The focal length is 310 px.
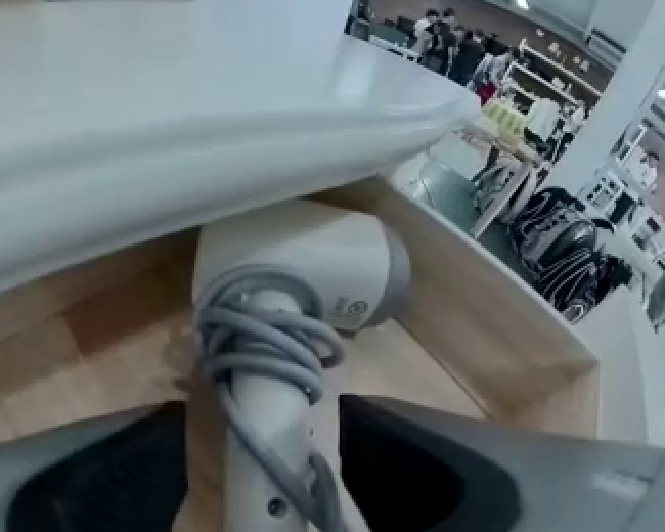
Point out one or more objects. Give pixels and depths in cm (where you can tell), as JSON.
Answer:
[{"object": "hair dryer", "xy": [295, 275], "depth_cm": 14.9}, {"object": "grey cord", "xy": [264, 332]}]

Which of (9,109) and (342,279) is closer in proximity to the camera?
(9,109)

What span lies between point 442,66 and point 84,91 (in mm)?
5077

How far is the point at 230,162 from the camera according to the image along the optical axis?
7.9 centimetres

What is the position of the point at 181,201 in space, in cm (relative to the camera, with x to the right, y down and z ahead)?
(-3.9, -1.7, 7.2)

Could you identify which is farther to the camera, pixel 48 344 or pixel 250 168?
pixel 48 344

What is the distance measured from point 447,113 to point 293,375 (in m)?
0.186

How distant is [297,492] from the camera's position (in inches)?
3.52

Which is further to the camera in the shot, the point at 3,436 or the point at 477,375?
the point at 477,375

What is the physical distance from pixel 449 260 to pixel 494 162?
7.906 feet

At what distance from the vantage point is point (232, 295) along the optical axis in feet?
0.448

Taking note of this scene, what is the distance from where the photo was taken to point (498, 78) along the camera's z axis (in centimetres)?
387.5

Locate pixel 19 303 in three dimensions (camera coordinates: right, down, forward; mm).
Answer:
(-161, 22, 109)

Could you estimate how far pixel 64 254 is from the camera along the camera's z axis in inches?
2.12

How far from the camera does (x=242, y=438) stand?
0.095 m

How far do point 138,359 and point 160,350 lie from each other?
0.045 ft

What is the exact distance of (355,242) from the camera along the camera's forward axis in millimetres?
173

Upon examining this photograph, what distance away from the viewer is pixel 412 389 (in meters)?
0.205
